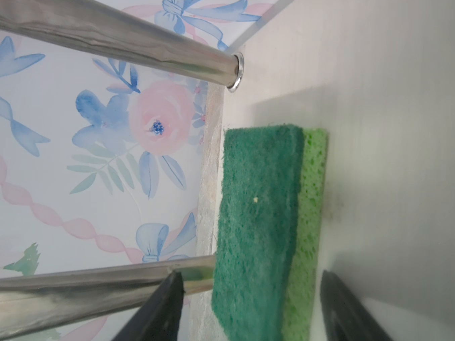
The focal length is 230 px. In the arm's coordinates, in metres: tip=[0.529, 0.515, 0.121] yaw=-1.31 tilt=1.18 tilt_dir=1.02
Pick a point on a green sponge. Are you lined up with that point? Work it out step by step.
Green sponge: pixel (260, 216)
Going straight down, the gripper lands at: (273, 281)
Gap right in the image ≈ -0.006 m
Gap up in the image ≈ 0.027 m
Image right, in the arm's axes = (cos(yaw), sin(yaw)) = (cos(-1.31), sin(-1.31)) = (0.258, -0.966)
Image up, in the arm's axes = (-sin(yaw), cos(yaw)) = (0.966, 0.258)
Move = gap right × image right + gap up × image up = -0.006 × (0.258, -0.966) + 0.027 × (0.966, 0.258) = (0.025, 0.013) m
Target = tip + move = (0.529, 0.515) + (0.025, 0.013) = (0.554, 0.528) m
Length of the move = √(0.025² + 0.013²) = 0.028 m
Lined up (within 0.02 m)? 0.028 ≥ 0.02, so no
